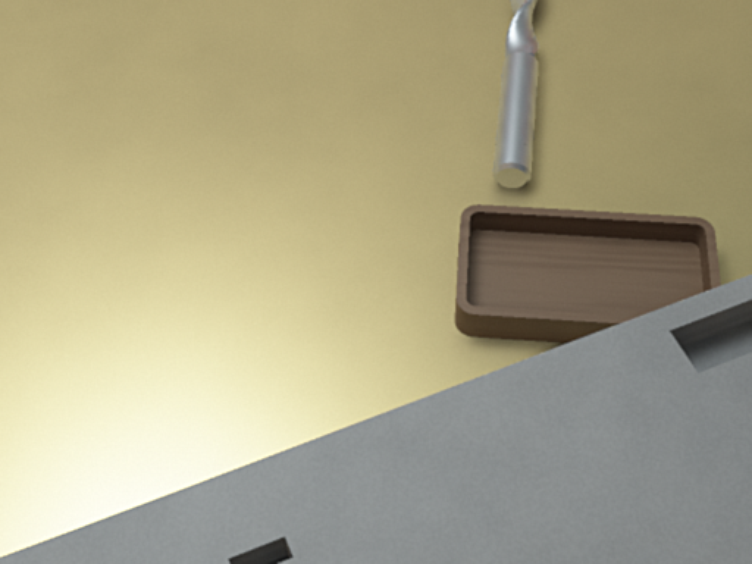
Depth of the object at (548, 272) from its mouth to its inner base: 0.8cm
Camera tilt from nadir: 36 degrees
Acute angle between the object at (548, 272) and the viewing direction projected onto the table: 84 degrees
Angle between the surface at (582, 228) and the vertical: 1 degree
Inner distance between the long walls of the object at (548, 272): 3.1cm
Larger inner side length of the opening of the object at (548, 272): 6.2cm
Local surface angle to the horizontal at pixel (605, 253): 0 degrees
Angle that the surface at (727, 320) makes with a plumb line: 1 degree
